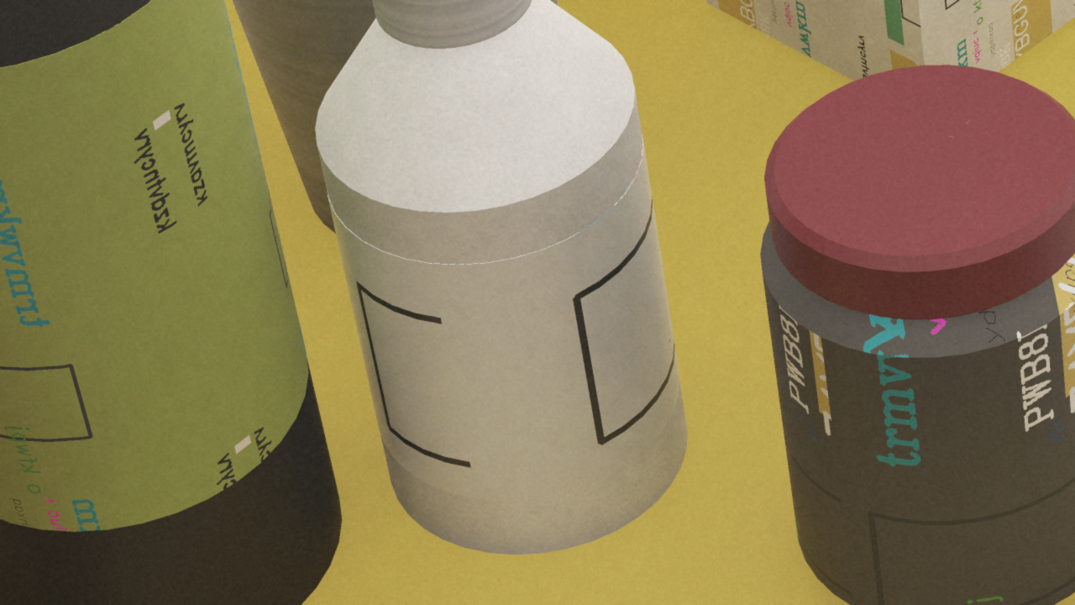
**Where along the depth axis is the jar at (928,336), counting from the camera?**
0.736 metres

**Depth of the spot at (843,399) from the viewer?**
0.751 metres

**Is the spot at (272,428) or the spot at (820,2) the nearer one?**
the spot at (272,428)

